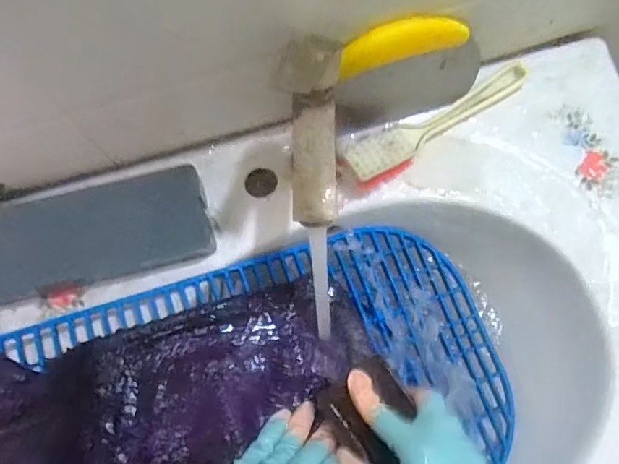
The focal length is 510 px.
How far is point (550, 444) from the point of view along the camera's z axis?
0.436 meters

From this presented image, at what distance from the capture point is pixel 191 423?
1.299 feet

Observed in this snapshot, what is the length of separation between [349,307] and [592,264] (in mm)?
218

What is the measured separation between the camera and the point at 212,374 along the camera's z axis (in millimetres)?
407

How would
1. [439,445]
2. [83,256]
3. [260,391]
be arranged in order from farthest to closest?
[83,256]
[260,391]
[439,445]

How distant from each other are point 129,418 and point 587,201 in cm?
43.4

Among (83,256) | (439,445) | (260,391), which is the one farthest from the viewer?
(83,256)

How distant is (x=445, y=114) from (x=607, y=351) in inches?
9.84

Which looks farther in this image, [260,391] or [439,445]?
[260,391]

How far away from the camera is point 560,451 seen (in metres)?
0.429

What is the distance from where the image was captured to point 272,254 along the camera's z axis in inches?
18.43

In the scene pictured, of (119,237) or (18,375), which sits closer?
(18,375)

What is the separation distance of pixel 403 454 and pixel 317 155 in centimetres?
21.6

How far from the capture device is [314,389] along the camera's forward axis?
41.6cm

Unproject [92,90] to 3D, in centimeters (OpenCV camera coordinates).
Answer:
(-24.8, -16.2, 57.9)

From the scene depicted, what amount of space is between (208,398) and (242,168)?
0.209m

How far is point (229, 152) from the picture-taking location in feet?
1.581

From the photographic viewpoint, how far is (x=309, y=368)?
421 mm

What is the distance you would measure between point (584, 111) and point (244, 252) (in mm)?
347

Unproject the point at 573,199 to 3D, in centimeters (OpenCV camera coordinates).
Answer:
(24.2, -3.0, 46.5)

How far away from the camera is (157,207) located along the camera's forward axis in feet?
1.486

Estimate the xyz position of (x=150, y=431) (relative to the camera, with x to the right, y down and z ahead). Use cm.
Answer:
(-12.1, 15.3, 38.7)
